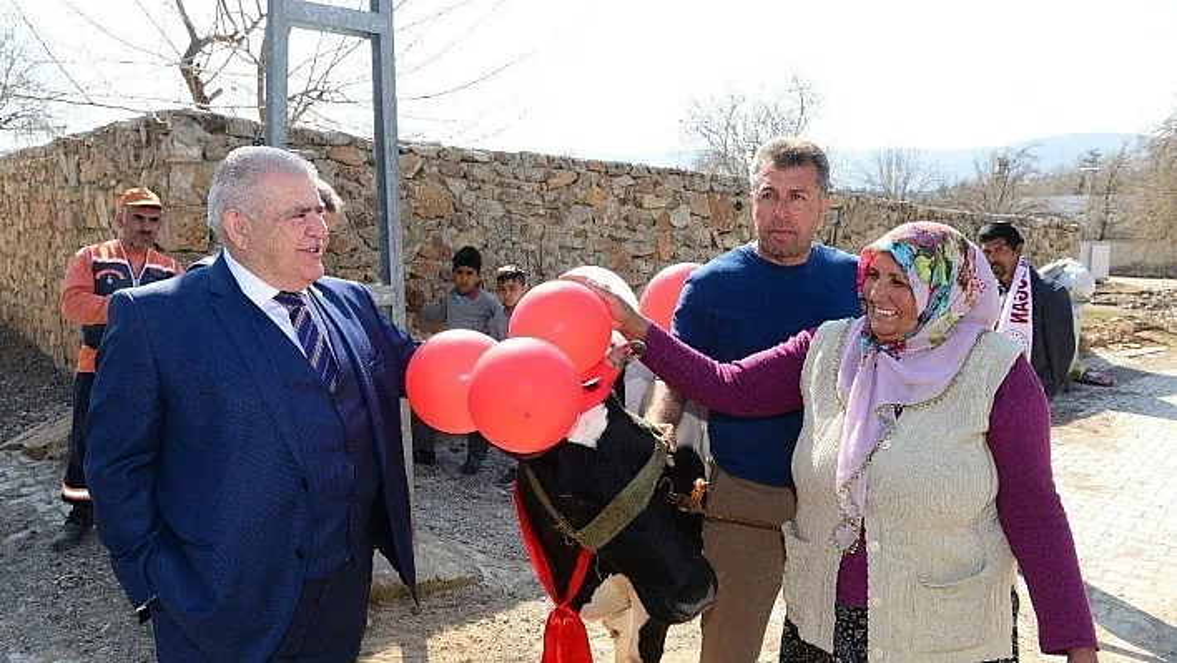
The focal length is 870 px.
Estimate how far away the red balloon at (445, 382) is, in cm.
214.5
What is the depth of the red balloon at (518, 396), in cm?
193.0
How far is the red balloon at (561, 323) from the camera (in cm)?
210.2
